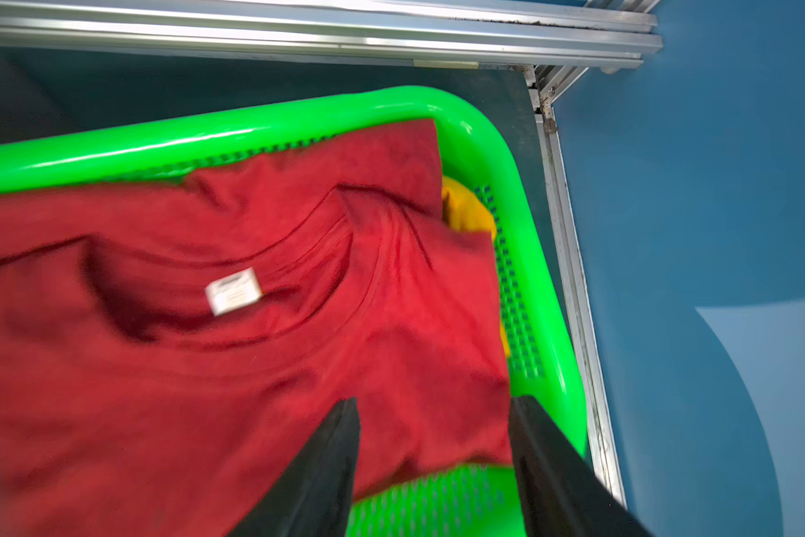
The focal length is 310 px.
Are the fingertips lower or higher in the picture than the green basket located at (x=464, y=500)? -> higher
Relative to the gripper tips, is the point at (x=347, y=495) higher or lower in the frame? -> lower
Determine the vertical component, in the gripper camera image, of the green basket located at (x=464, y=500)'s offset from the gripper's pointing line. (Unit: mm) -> 141 down
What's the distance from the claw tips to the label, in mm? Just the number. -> 156
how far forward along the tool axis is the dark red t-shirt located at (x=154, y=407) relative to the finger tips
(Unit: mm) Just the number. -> 58
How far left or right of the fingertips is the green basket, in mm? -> 24 right
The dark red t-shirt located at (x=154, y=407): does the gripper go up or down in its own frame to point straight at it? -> down
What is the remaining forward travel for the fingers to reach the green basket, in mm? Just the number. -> 52
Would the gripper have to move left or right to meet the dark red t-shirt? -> left
